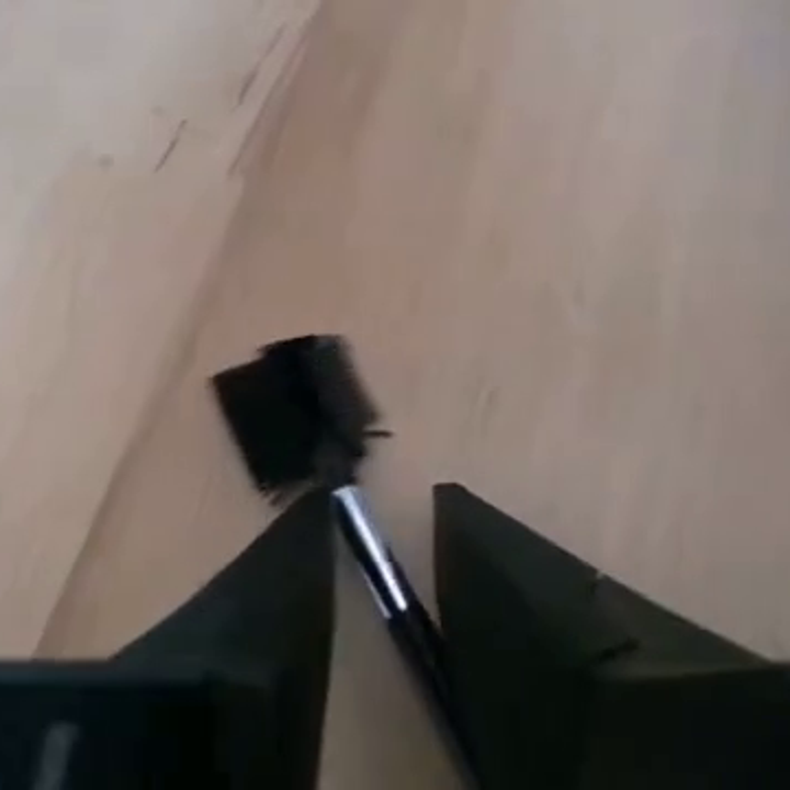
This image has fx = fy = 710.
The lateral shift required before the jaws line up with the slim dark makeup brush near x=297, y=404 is 1.4 centimetres to the left.
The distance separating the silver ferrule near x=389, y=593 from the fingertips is 1.8 centimetres.
